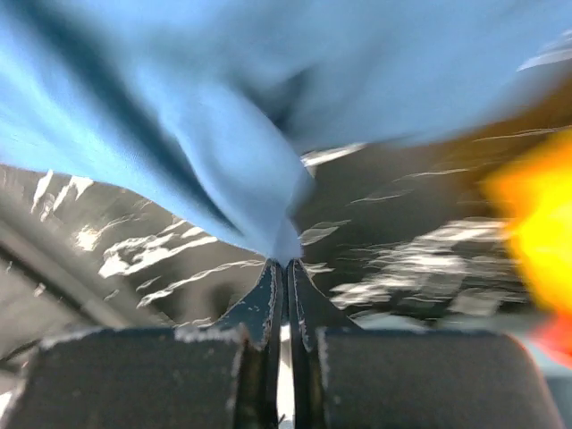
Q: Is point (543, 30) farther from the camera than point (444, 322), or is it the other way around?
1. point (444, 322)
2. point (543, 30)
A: 1
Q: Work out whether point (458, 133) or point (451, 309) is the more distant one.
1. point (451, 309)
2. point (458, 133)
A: 1
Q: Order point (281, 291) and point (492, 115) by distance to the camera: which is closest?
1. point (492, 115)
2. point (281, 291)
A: 2
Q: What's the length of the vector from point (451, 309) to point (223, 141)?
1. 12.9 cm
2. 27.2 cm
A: 2
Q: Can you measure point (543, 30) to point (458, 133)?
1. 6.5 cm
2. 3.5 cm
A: 1
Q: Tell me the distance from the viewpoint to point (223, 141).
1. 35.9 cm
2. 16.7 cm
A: 2
